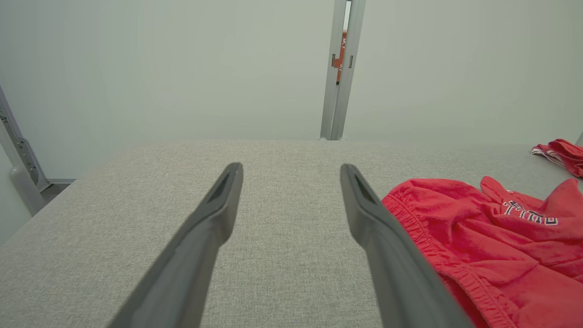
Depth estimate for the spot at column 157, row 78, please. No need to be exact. 677 mm
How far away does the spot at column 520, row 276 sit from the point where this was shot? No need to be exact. 198 mm
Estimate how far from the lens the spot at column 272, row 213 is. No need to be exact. 289 mm
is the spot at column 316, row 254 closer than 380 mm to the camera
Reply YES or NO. YES
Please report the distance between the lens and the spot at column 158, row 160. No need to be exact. 397 mm
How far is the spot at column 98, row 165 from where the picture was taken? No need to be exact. 402 mm
